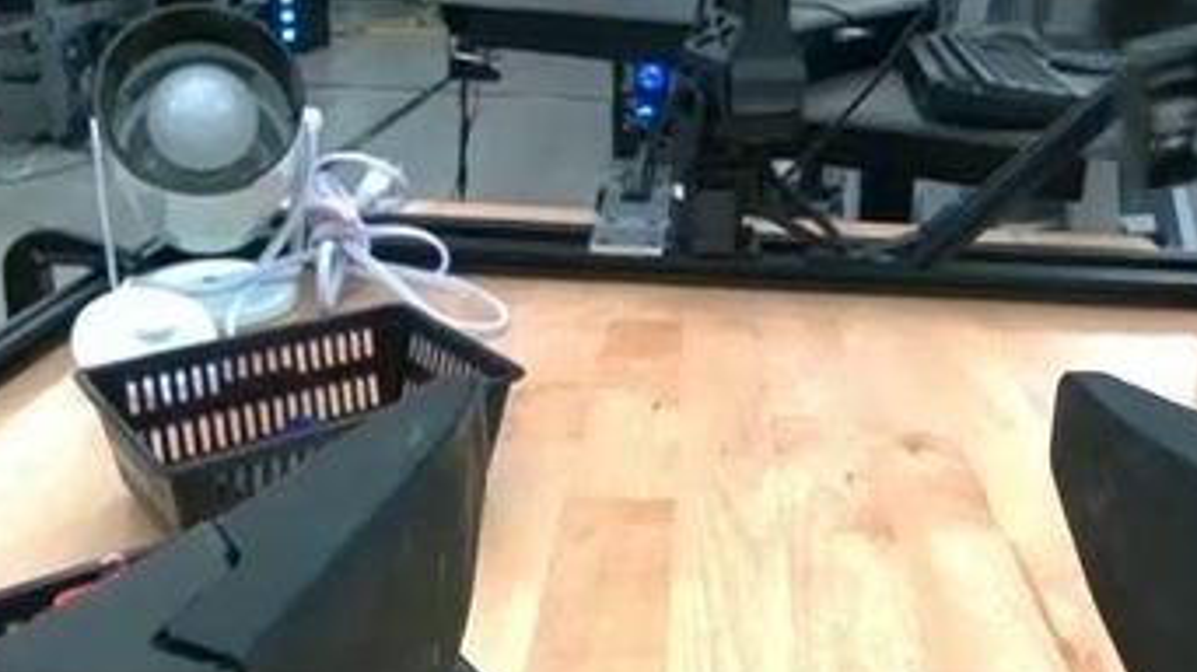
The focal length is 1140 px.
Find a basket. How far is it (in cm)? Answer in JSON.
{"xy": [218, 411], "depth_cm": 51.5}
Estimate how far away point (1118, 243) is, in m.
0.858
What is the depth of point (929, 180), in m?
1.064
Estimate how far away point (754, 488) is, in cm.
51.0
